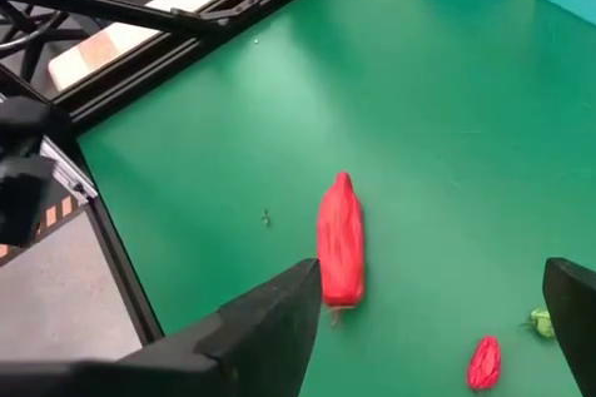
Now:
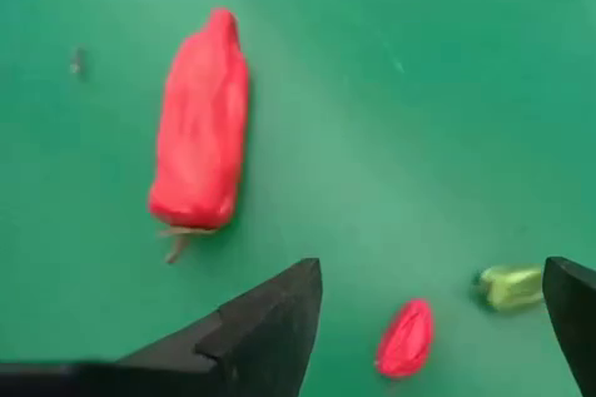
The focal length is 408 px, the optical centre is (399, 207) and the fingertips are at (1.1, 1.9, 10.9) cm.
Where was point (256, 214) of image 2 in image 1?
[377, 293]
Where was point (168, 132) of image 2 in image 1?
[323, 251]
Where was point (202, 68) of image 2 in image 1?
[335, 209]
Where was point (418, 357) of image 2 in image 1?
[492, 374]
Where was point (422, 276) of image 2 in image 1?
[490, 319]
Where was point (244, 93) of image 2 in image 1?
[360, 219]
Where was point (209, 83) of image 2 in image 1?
[340, 217]
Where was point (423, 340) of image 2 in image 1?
[494, 363]
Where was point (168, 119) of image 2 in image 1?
[322, 244]
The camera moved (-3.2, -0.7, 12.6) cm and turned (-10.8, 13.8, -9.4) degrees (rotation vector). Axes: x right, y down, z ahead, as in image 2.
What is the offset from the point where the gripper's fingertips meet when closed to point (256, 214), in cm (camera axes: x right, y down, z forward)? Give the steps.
Same point in image 1: (377, 293)
Lens distortion: small, but the shift is too small to rely on once the turn is undone
Depth by eye: about 23.4 cm
Right of the camera = (x - centre x) * depth / focal length = (256 - 399) * 23.4 / 408 = -8.2 cm
Down from the camera = (y - centre y) * depth / focal length = (214 - 207) * 23.4 / 408 = 0.4 cm
Offset = (right, down, depth) - fingertips = (-8.2, 0.4, 23.4) - (1.1, 1.9, 10.9) = (-9.3, -1.5, 12.5) cm
Between the fingers? no
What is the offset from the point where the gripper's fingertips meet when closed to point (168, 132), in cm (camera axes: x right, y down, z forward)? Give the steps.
Same point in image 1: (323, 251)
Lens distortion: small
With the camera's turn undone = (323, 251) rotated by (10.8, -13.8, 9.4) degrees = (214, 152)
Disparity in x = 214 - 168 = 46 px
Pixels from centre = 214 - 399 = -185 px
Depth = (focal length * move right - pixels from centre * move ahead) / disparity = (408 * (-3.2) - (-185) * 12.6) / 46 = (-1305.6 - (-2331)) / 46 = 1025.4 / 46 = 22.3 cm
Right of the camera: about -12.8 cm
Down from the camera: about -4.2 cm
Offset = (right, down, depth) - fingertips = (-12.8, -4.2, 22.3) - (1.1, 1.9, 10.9) = (-13.9, -6.1, 11.4) cm
Between the fingers? no
